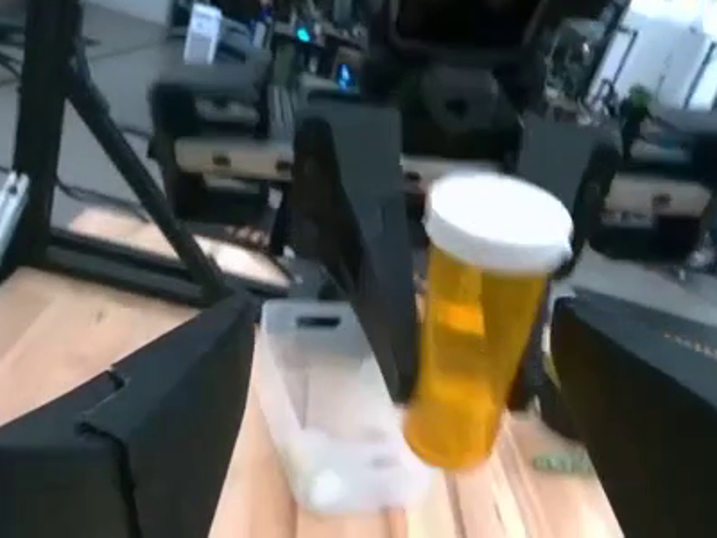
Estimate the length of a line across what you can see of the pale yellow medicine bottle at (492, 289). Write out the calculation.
Real size ≈ 6.3 cm
Edges: (475, 462), (504, 177)
Size in pixels = √((504 − 475)² + (462 − 177)²) = 286 px
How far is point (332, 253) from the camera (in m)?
0.173
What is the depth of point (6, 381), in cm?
48.7
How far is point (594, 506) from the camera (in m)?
0.565
